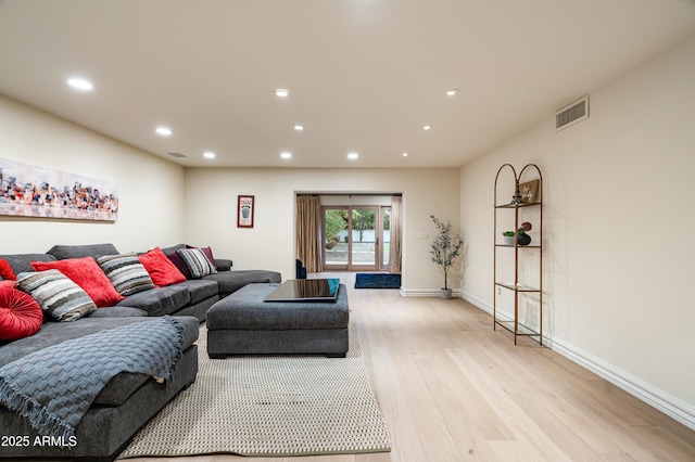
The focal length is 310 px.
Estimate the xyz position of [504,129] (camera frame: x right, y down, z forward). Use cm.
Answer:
(184, -119, 367)

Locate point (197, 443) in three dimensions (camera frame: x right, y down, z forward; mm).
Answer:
(-812, 1146, 1690)

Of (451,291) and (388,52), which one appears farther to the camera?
(451,291)

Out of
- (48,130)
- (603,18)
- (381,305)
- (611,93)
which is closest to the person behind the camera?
(603,18)

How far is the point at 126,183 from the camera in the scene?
4344 millimetres

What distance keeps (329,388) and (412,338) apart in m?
1.44

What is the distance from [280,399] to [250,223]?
4149 mm

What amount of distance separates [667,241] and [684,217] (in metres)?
0.18

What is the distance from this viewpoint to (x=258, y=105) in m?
3.00

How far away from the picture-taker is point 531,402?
7.01 ft

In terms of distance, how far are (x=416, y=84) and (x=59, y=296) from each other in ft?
10.6

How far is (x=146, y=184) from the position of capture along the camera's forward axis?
477 cm

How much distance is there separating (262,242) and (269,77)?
12.5 feet

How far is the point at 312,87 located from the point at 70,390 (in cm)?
247

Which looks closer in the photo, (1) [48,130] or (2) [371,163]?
(1) [48,130]

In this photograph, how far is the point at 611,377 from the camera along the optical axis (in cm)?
243

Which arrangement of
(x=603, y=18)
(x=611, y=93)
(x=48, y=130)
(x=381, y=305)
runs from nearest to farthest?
(x=603, y=18) → (x=611, y=93) → (x=48, y=130) → (x=381, y=305)

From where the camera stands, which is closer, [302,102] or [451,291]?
[302,102]

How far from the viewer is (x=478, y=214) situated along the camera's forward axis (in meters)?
5.03

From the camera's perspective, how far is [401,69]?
2324mm

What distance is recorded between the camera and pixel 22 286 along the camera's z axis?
7.50 ft

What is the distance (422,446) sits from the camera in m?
1.69

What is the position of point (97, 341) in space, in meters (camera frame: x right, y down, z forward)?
(-1.41, 0.62, 1.76)
